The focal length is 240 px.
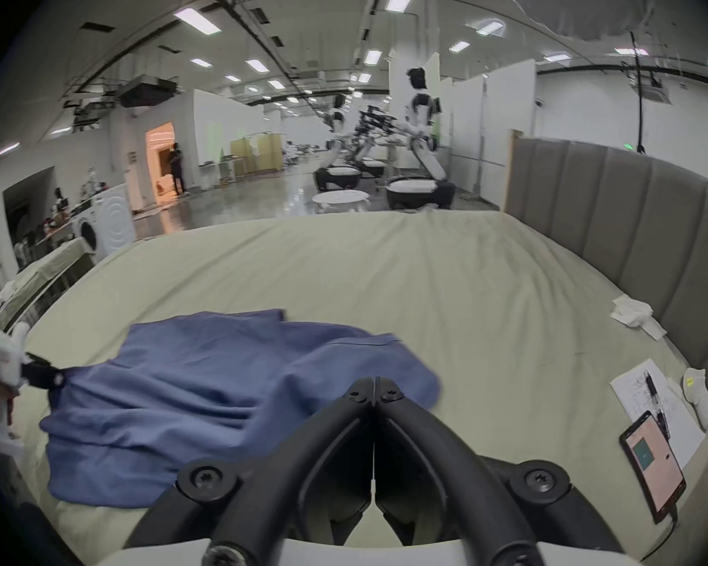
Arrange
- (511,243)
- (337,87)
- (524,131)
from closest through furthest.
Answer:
(511,243)
(524,131)
(337,87)

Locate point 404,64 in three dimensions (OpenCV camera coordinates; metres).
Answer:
(1.011, -4.942, 3.911)

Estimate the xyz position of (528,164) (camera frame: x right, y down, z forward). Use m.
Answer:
(0.655, -0.455, 0.689)

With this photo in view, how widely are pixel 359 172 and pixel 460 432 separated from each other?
3.769 m

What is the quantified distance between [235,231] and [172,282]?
0.370 meters

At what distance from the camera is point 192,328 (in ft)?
1.214

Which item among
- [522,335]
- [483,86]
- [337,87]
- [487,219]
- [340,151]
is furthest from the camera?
[337,87]

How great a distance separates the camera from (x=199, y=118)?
483.6 cm

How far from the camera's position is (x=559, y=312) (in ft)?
1.135

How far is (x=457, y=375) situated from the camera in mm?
281

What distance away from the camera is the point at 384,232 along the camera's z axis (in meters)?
0.731

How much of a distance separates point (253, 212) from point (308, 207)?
83.0cm

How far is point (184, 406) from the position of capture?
24.1 centimetres

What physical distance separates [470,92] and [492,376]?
12.562 feet

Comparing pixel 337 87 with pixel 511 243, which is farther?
pixel 337 87

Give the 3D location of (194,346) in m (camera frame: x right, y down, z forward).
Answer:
(-0.261, 0.103, 0.335)

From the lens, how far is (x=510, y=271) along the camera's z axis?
484 millimetres

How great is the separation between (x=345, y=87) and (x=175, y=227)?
6711 mm

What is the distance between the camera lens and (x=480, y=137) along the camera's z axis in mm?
2514

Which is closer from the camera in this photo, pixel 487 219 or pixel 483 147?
pixel 487 219

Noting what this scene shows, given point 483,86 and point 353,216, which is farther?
point 483,86

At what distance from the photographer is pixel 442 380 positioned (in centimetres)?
27.9

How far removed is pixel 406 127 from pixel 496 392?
2.273m
